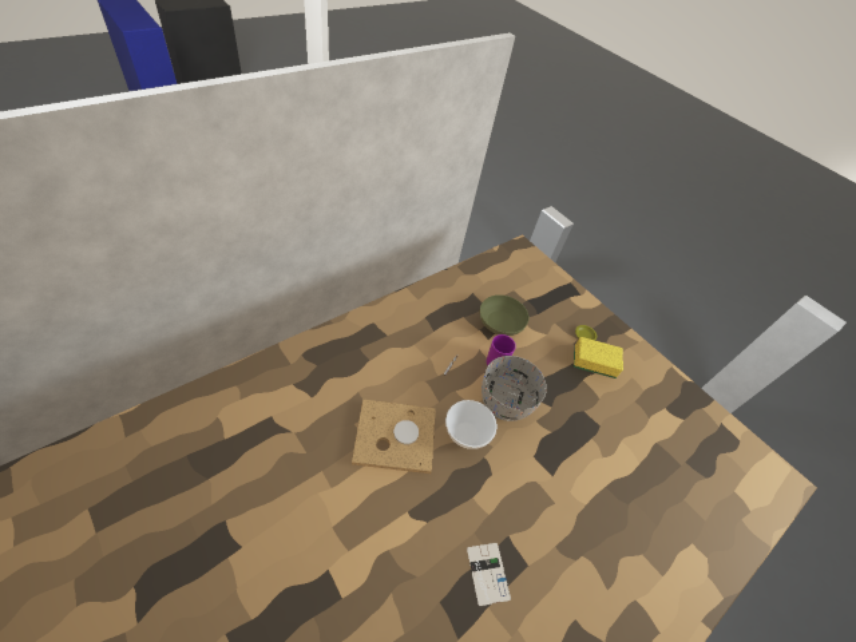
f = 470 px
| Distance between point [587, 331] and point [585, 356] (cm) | 11.8 |
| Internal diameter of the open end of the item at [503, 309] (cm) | 11.3 |
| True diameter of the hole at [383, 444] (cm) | 2.7 |
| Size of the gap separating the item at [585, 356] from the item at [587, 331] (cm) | 1.4 |
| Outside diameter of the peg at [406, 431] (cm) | 4.7 |
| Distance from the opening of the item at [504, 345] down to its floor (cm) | 6.7 |
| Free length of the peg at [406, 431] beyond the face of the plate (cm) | 0.6 |
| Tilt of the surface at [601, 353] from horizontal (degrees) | 0 |
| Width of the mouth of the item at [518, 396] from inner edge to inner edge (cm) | 12.3 |
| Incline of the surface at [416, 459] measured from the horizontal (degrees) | 0 |
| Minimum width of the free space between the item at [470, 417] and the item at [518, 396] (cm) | 1.2 |
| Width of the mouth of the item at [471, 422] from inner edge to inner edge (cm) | 9.2 |
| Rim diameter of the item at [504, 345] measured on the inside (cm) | 4.7 |
